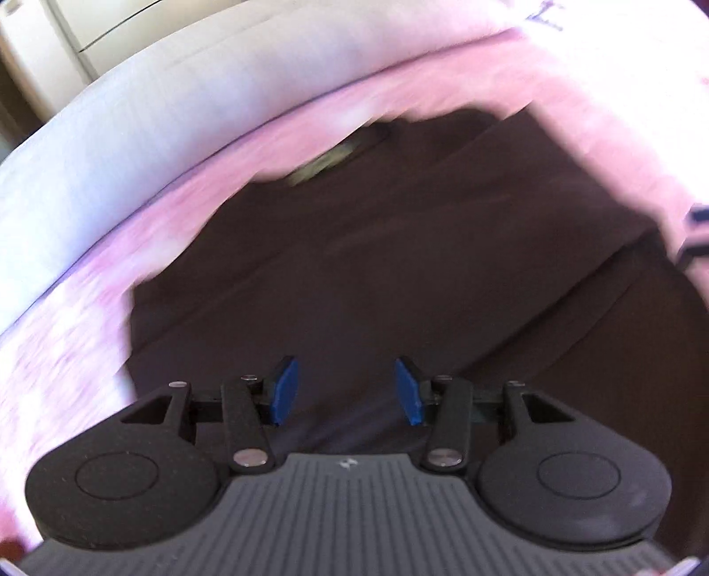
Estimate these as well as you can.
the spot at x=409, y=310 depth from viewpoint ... 21.2 cm.
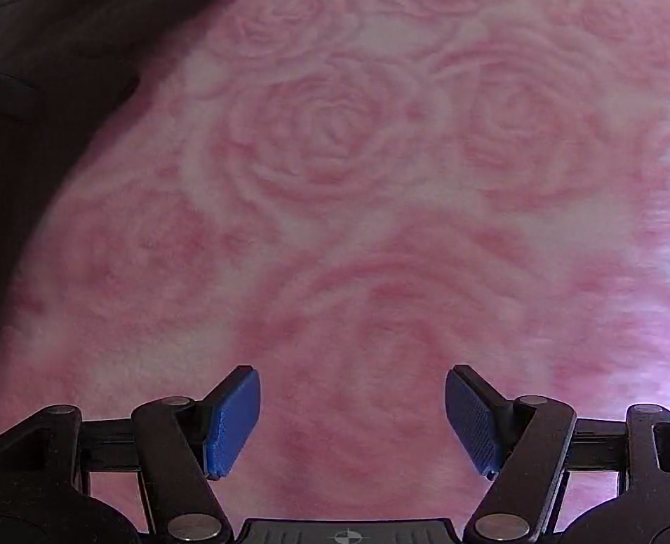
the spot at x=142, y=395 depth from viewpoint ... 19.6 cm.
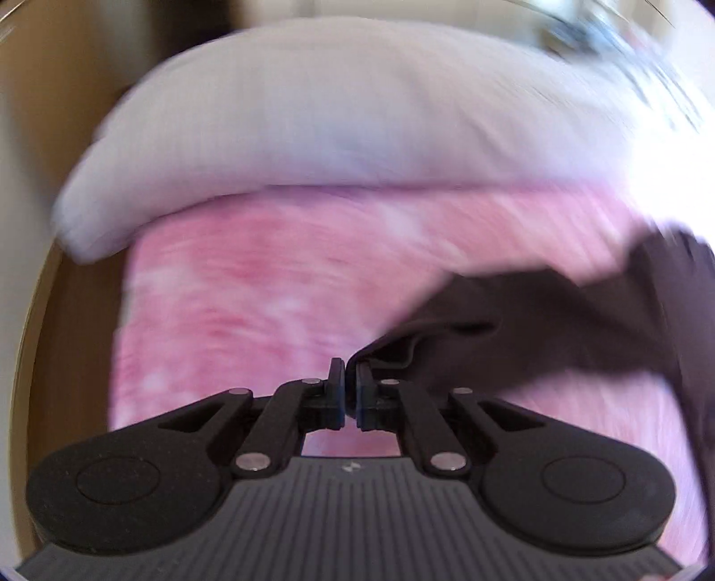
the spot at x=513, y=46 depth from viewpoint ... 62.0 cm.
